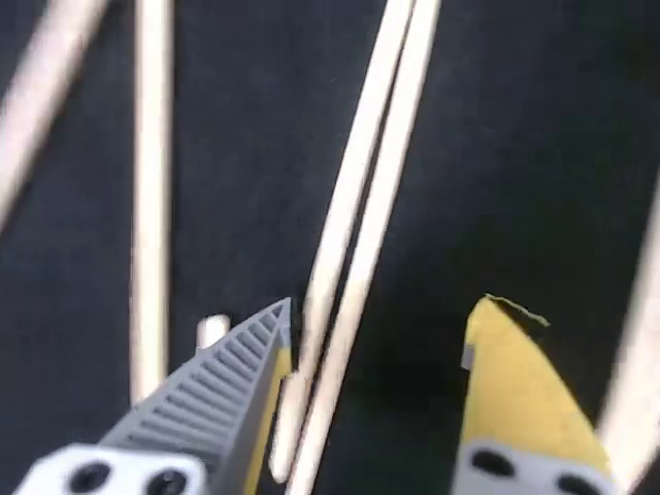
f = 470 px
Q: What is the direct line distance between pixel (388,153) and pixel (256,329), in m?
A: 0.055 meters
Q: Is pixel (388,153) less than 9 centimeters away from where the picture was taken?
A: no
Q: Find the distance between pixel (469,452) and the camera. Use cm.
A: 7.9 centimeters
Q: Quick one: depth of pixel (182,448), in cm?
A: 8.2 centimeters
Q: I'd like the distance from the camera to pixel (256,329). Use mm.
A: 115 millimeters
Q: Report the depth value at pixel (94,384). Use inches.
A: 5.3 inches
